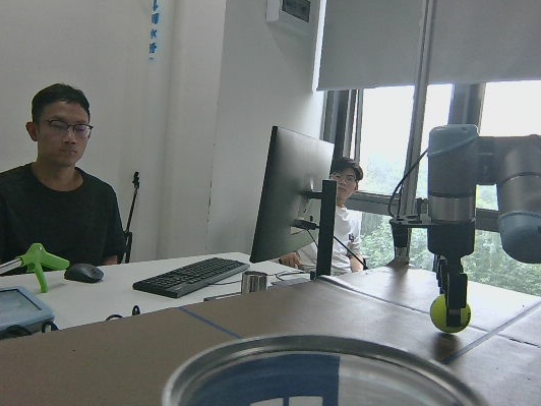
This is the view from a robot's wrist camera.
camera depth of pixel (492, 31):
2.360 meters.
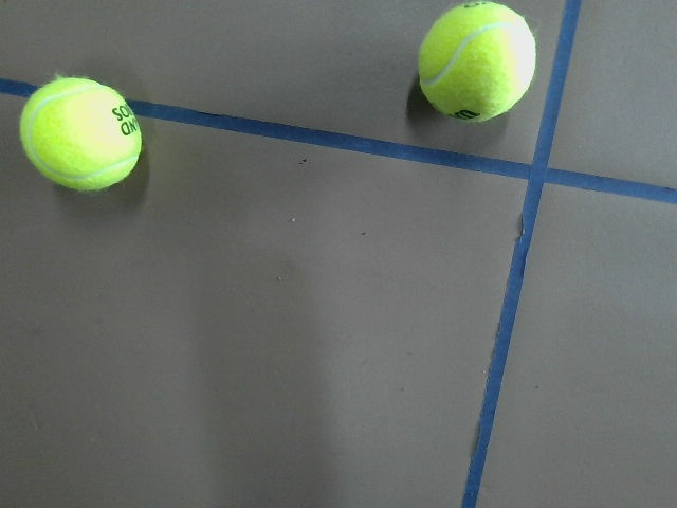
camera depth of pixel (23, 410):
0.365 meters.
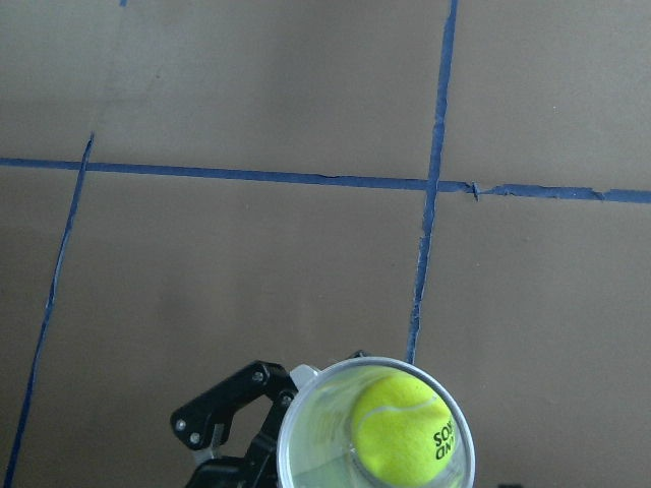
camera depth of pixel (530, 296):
0.387 meters.
